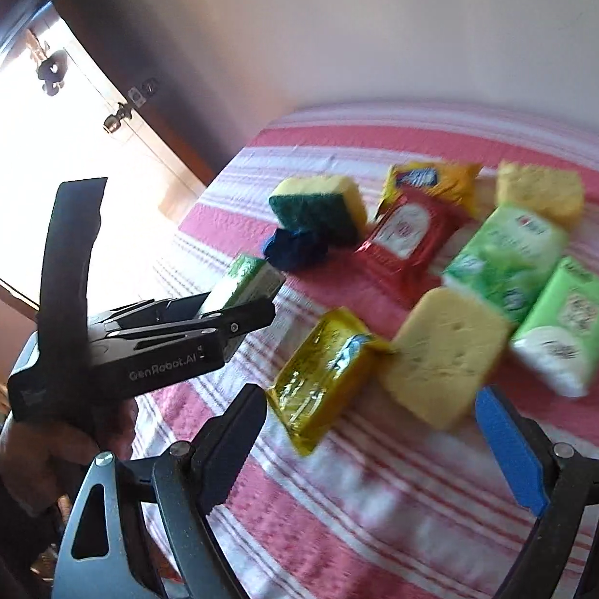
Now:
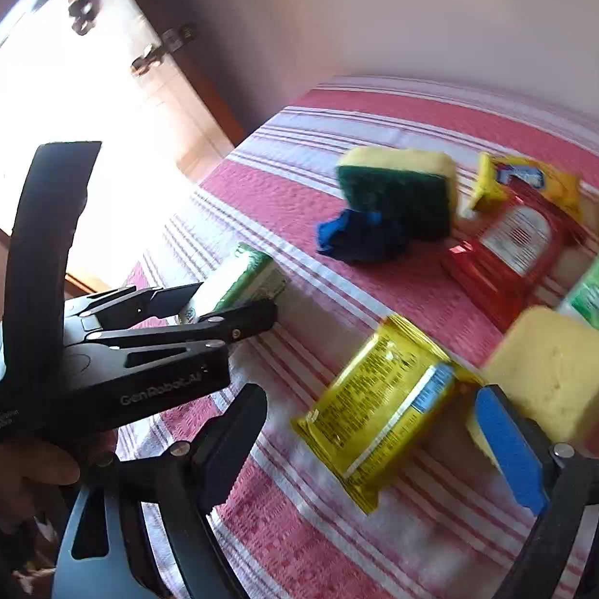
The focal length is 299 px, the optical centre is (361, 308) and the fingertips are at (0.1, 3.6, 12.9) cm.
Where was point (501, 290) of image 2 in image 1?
[395, 273]
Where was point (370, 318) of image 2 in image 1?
[304, 313]
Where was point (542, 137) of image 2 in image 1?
[450, 137]
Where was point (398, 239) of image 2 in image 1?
[318, 247]
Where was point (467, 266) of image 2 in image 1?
[368, 260]
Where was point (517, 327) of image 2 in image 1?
[419, 305]
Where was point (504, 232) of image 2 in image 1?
[390, 228]
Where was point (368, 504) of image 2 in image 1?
[302, 448]
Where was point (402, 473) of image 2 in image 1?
[334, 428]
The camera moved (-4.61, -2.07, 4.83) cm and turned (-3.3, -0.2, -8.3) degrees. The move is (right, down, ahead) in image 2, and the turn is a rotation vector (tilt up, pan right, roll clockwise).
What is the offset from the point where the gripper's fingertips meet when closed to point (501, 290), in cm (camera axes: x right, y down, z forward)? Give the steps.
In image 1: (395, 273)
Lens distortion: too large to triangulate
Depth by eye ≈ 14.5 cm
Right of the camera ≈ 7.4 cm
Down from the camera ≈ -1.0 cm
From the fingertips = (right, down, depth) - fingertips = (7.4, -1.0, 14.5) - (0.1, 3.6, 12.9) = (7.3, -4.6, 1.6) cm
Between the fingers? no
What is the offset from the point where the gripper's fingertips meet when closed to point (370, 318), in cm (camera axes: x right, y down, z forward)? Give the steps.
In image 1: (304, 313)
Lens distortion: small
With the camera's turn undone = (304, 313) rotated by (3.3, 0.2, 8.3) degrees = (306, 288)
Disparity in x = 306 - 370 = -64 px
Pixels from centre = 306 - 361 = -55 px
Depth = (focal length × move right - pixels from centre × move ahead) / disparity = (299 × (-4.61) - (-55) × 4.83) / (-64) = (-1378.39 - (-265.65)) / (-64) = -1112.74 / (-64) = 17.4 cm
Right of the camera = (x - centre x) × depth / focal length = (370 - 361) × 17.4 / 299 = 0.5 cm
Down from the camera = (y - centre y) × depth / focal length = (318 - 308) × 17.4 / 299 = 0.6 cm
From the fingertips = (right, down, depth) - fingertips = (0.5, 0.6, 17.4) - (0.1, 3.6, 12.9) = (0.4, -3.0, 4.5) cm
Between the fingers? no
